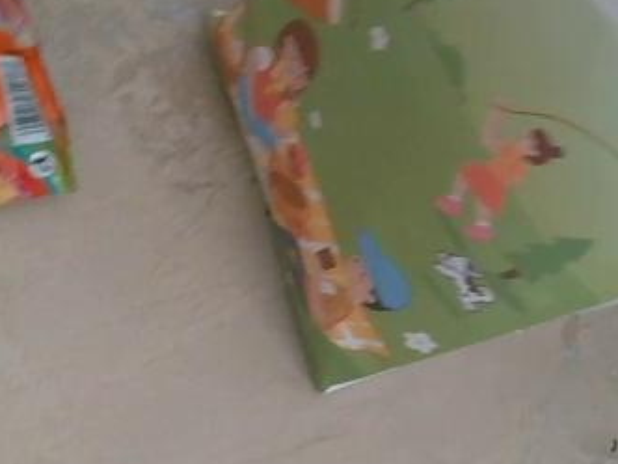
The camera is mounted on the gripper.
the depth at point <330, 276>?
Roughly 13in.
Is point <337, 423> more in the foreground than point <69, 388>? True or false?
False.
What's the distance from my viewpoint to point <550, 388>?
Roughly 19in.
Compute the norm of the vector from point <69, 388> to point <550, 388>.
Roughly 13in.
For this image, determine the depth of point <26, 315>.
Roughly 11in.
